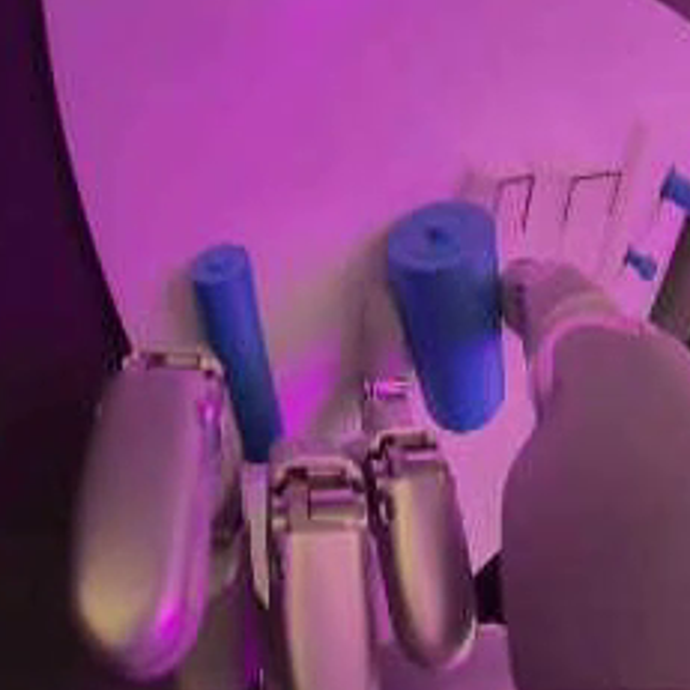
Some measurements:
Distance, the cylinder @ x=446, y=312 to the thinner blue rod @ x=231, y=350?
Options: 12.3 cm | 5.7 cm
5.7 cm
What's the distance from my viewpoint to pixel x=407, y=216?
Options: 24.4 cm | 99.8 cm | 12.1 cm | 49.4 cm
12.1 cm
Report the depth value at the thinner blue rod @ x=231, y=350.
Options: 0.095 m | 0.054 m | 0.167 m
0.095 m
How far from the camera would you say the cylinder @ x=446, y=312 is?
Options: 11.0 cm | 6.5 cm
11.0 cm
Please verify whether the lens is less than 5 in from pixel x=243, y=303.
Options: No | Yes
Yes
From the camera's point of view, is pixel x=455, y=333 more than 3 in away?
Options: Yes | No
Yes
